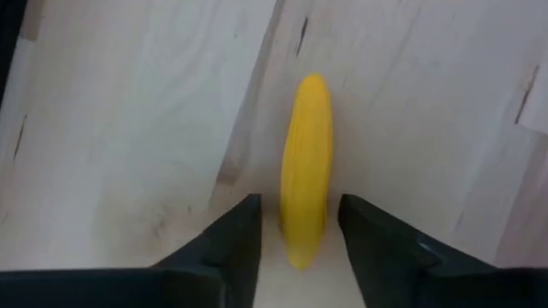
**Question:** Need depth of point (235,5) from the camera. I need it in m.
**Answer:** about 0.104 m

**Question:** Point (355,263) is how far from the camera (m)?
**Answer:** about 0.092 m

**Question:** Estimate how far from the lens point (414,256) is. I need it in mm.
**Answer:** about 62 mm

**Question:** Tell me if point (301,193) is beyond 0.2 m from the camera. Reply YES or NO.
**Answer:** NO

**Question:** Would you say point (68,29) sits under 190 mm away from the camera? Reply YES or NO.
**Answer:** YES

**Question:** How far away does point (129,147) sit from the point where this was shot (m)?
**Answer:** about 0.112 m

